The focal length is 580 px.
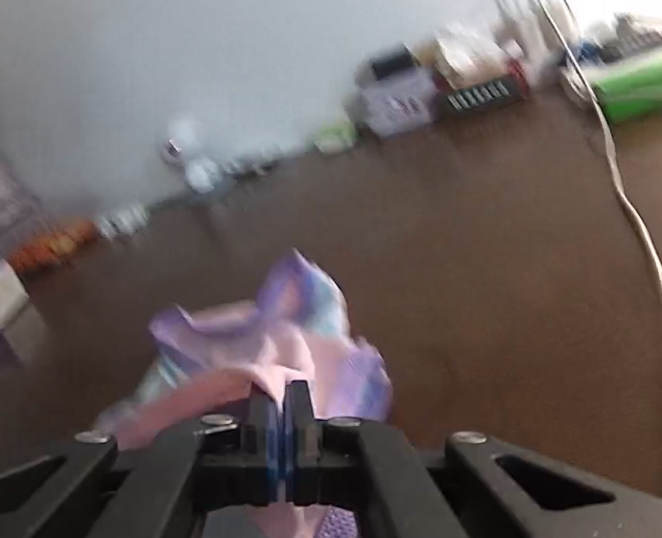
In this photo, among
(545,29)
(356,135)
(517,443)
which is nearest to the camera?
(517,443)

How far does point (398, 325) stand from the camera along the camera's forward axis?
0.352m

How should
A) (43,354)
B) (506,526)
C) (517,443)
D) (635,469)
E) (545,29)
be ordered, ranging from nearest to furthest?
(506,526) < (635,469) < (517,443) < (43,354) < (545,29)

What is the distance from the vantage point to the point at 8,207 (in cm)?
106.4

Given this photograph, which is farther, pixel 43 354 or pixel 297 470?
pixel 43 354

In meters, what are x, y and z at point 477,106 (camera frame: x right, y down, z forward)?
(0.190, -0.207, 0.706)

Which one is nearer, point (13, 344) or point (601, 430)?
point (601, 430)

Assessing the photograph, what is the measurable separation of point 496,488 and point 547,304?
0.254 meters

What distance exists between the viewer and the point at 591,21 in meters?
0.699

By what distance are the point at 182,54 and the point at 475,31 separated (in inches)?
18.67

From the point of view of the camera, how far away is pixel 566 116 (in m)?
0.557

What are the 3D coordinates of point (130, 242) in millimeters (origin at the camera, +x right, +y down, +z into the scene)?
(-305, -40, 843)

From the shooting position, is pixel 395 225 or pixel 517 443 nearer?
pixel 517 443

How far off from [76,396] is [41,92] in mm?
782

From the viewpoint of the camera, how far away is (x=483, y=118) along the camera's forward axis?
66.8 centimetres

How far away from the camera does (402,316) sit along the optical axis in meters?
0.361

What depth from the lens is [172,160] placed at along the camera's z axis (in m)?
0.888

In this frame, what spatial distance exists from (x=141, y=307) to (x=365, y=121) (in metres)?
0.472

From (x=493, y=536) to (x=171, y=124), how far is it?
89.8 centimetres

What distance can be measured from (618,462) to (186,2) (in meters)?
0.881

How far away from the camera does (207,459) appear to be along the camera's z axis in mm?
91

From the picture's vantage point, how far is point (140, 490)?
0.230ft

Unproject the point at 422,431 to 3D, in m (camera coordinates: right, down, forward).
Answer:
(0.044, 0.076, 0.263)
